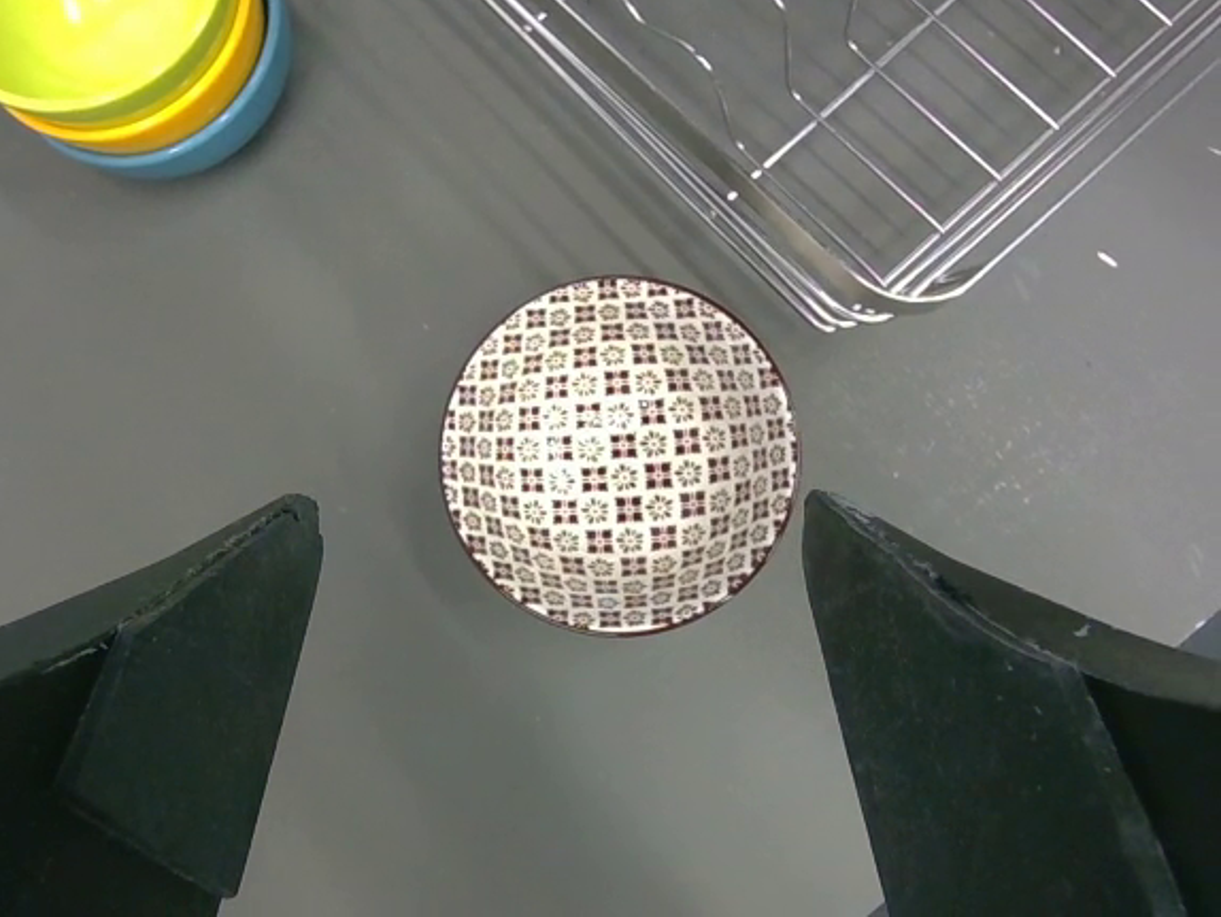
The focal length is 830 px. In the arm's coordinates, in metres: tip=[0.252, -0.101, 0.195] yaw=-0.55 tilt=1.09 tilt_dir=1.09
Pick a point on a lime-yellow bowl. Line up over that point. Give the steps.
Lime-yellow bowl: pixel (75, 7)
Going straight down, the gripper lands at: (603, 543)
Error right in the image ≈ -0.203 m
Error up in the image ≈ 0.206 m
Image right, in the arm's axes = (cos(yaw), sin(yaw)) = (cos(-0.55), sin(-0.55)) = (0.853, -0.523)
Image up, in the arm's axes = (-sin(yaw), cos(yaw)) = (0.523, 0.853)
Move = error right · image right + error up · image up = -0.203 · (0.853, -0.523) + 0.206 · (0.523, 0.853) = (-0.065, 0.282) m
Goal = tip + move = (0.252, -0.101) + (-0.065, 0.282) = (0.187, 0.181) m
Length of the move = √((-0.065)² + 0.282²) = 0.289 m
Lined up before the move (within 0.02 m)? 0.289 ≥ 0.02, so no
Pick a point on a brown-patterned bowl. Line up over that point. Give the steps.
Brown-patterned bowl: pixel (622, 449)
Going straight down, the gripper lands at: (603, 543)
Error right in the image ≈ 0.006 m
Error up in the image ≈ 0.028 m
Image right, in the arm's axes = (cos(yaw), sin(yaw)) = (cos(-0.55), sin(-0.55)) = (0.853, -0.523)
Image up, in the arm's axes = (-sin(yaw), cos(yaw)) = (0.523, 0.853)
Move = error right · image right + error up · image up = 0.006 · (0.853, -0.523) + 0.028 · (0.523, 0.853) = (0.020, 0.021) m
Goal = tip + move = (0.252, -0.101) + (0.020, 0.021) = (0.272, -0.080) m
Length of the move = √(0.020² + 0.021²) = 0.029 m
Lined up before the move (within 0.02 m)? 0.029 ≥ 0.02, so no
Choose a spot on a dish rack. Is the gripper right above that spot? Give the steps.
Dish rack: pixel (873, 86)
Going straight down, the gripper lands at: (603, 543)
Error right in the image ≈ 0.108 m
Error up in the image ≈ 0.188 m
Image right, in the arm's axes = (cos(yaw), sin(yaw)) = (cos(-0.55), sin(-0.55)) = (0.853, -0.523)
Image up, in the arm's axes = (-sin(yaw), cos(yaw)) = (0.523, 0.853)
Move = error right · image right + error up · image up = 0.108 · (0.853, -0.523) + 0.188 · (0.523, 0.853) = (0.190, 0.104) m
Goal = tip + move = (0.252, -0.101) + (0.190, 0.104) = (0.442, 0.003) m
Length of the move = √(0.190² + 0.104²) = 0.217 m
Lined up (within 0.02 m)? 0.217 ≥ 0.02, so no
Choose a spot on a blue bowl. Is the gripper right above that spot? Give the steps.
Blue bowl: pixel (245, 118)
Going straight down, the gripper lands at: (603, 543)
Error right in the image ≈ -0.143 m
Error up in the image ≈ 0.169 m
Image right, in the arm's axes = (cos(yaw), sin(yaw)) = (cos(-0.55), sin(-0.55)) = (0.853, -0.523)
Image up, in the arm's axes = (-sin(yaw), cos(yaw)) = (0.523, 0.853)
Move = error right · image right + error up · image up = -0.143 · (0.853, -0.523) + 0.169 · (0.523, 0.853) = (-0.034, 0.219) m
Goal = tip + move = (0.252, -0.101) + (-0.034, 0.219) = (0.218, 0.118) m
Length of the move = √((-0.034)² + 0.219²) = 0.222 m
Lined up (within 0.02 m)? 0.222 ≥ 0.02, so no
